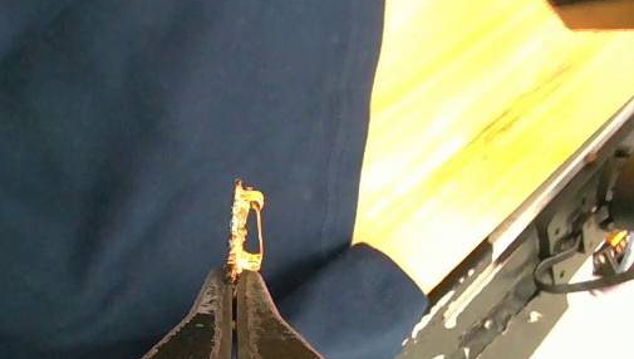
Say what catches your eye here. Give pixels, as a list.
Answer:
- small gold brooch (245, 231)

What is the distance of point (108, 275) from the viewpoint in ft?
0.616

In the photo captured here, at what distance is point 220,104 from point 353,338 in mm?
118

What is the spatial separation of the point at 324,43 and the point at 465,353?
23.8 cm

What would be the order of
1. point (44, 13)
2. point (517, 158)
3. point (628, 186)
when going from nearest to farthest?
point (44, 13) < point (517, 158) < point (628, 186)

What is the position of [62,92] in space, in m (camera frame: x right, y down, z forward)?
(-0.083, -0.029, 0.169)

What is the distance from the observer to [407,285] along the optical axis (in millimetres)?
273

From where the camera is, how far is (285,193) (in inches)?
9.56

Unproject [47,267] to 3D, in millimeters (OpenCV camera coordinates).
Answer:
(-92, 30, 172)

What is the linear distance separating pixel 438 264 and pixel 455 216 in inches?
1.19

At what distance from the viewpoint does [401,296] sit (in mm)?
268

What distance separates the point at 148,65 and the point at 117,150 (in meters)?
0.031

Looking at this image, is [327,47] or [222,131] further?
[327,47]

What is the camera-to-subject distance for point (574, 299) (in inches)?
18.65

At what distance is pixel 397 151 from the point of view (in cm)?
29.5

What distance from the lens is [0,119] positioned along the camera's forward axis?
0.157 m

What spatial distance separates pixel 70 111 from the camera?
6.76 inches

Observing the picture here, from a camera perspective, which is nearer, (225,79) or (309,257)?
(225,79)
